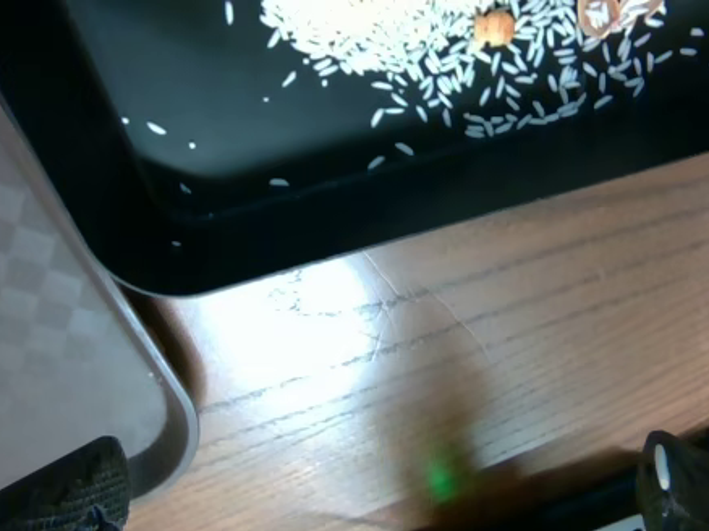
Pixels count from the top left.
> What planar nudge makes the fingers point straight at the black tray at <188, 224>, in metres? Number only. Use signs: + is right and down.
(-0.066, -0.015)
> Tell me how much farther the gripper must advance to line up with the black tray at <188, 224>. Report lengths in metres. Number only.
0.107
